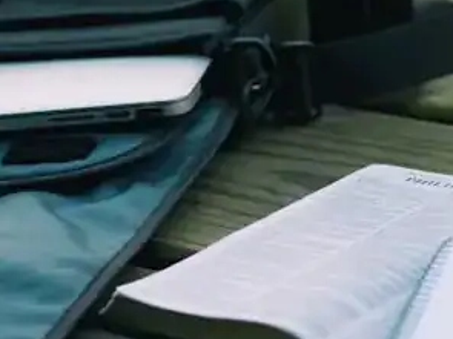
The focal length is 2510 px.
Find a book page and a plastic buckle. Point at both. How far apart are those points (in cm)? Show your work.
Book page: at (340, 255), depth ≈ 125.5 cm
Plastic buckle: at (252, 74), depth ≈ 144.9 cm
Difference across the image ≈ 11.2 cm
Depth difference = 144.9 − 125.5 = 19.4 cm
Total distance = √(difference across the image² + depth difference²) = √(11.2² + 19.4²) = 22.4 cm
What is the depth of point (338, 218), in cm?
130.6
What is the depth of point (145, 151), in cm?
136.6
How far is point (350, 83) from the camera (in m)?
1.502
